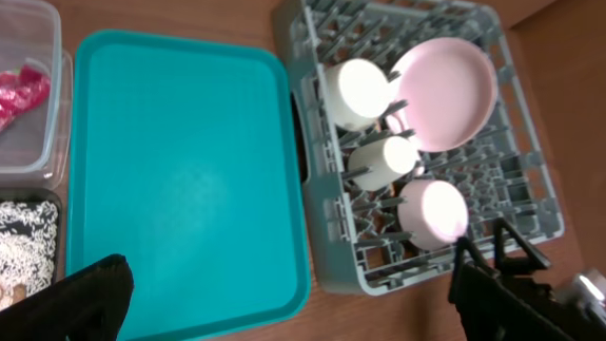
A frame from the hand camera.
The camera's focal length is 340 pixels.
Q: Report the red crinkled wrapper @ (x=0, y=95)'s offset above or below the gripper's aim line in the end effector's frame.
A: Down 3.9 cm.
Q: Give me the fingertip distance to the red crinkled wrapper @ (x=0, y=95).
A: 45.0 cm.
